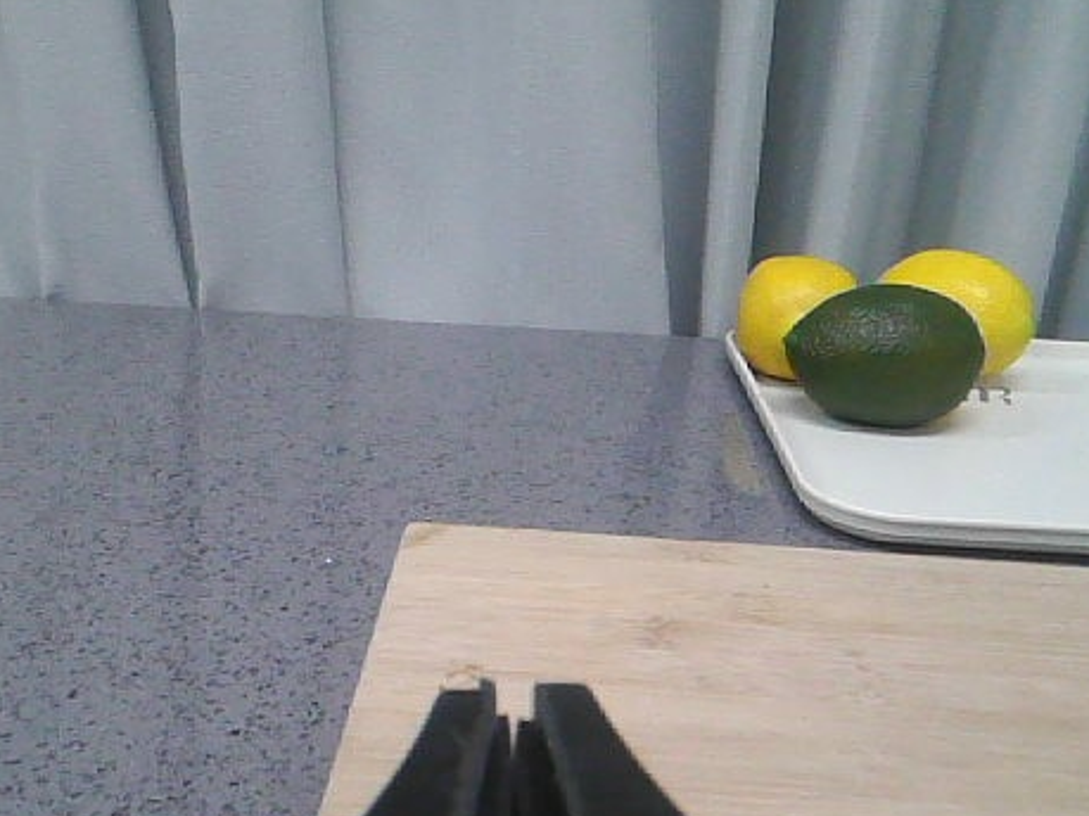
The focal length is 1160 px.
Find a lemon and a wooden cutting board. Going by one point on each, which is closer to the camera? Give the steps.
Lemon: pixel (786, 285), depth ≈ 57.5 cm
Wooden cutting board: pixel (992, 769), depth ≈ 27.7 cm
Depths: 27.7 < 57.5
Answer: wooden cutting board
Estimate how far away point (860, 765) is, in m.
0.276
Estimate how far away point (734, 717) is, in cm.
29.1
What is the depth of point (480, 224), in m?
0.655
